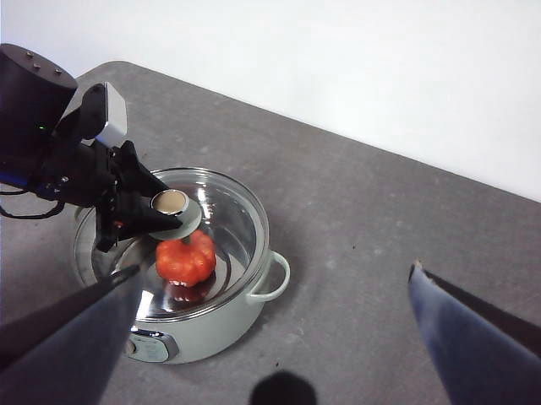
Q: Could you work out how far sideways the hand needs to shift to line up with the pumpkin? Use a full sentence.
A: Measured left/right from the fingertips, the pumpkin sits 4.5 in to the left.
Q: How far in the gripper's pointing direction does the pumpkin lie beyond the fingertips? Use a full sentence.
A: To be level with the pumpkin, the gripper must still advance 12.5 in.
